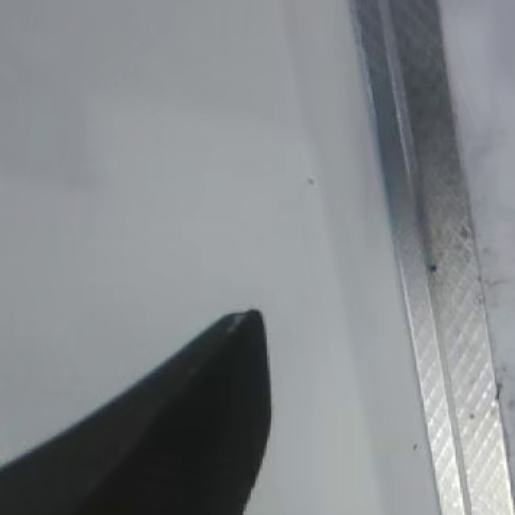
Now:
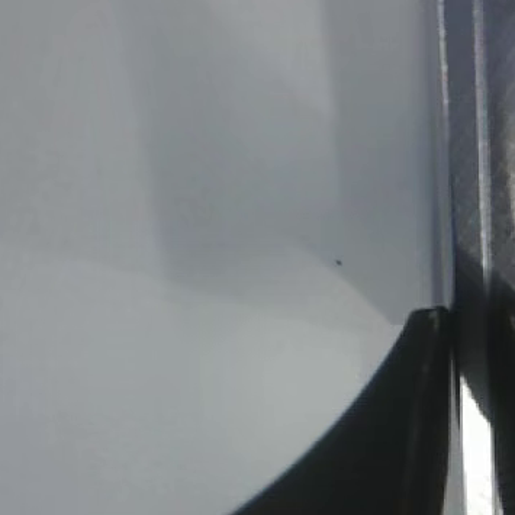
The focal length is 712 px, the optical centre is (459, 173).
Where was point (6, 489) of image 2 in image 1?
[75, 381]
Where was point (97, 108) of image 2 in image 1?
[129, 71]
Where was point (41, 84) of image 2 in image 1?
[90, 56]
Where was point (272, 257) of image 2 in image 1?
[262, 184]
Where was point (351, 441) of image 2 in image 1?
on the gripper
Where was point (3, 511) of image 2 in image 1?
[73, 401]
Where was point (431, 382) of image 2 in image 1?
on the gripper
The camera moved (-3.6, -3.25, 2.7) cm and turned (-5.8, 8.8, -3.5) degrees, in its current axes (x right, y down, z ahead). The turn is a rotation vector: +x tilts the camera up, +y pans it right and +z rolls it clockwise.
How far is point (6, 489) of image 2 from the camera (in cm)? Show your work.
In image 1: (75, 381)
Lens distortion: small
Corrected for the turn = (75, 381) rotated by (5.8, -8.8, 3.5) degrees = (-80, 293)
Disparity in y = 293 - 489 = -196 px
Pixels from centre = 293 - 173 = 120 px
Depth = (focal length * move down - pixels from centre * move ahead) / disparity = (712 * (-3.25) - 120 * 2.7) / (-196) = (-2314 - 324) / (-196) = -2638 / (-196) = 13.5 cm
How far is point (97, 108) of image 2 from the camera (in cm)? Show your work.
In image 1: (129, 71)
Lens distortion: small
Corrected for the turn = (129, 71) rotated by (5.8, -8.8, 3.5) degrees = (-15, -43)
Disparity in y = -43 - 108 = -151 px
Pixels from centre = -43 - 173 = -216 px
Depth = (focal length * move down - pixels from centre * move ahead) / disparity = (712 * (-3.25) - (-216) * 2.7) / (-151) = (-2314 - (-583.2)) / (-151) = -1730.8 / (-151) = 11.5 cm
